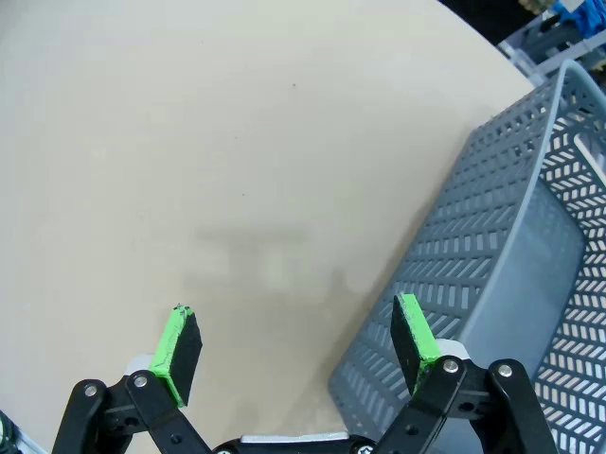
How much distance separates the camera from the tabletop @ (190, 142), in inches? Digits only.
9.5
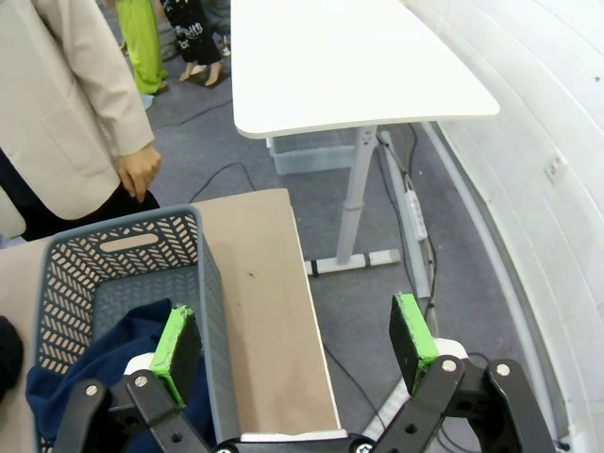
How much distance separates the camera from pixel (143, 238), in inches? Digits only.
19.4
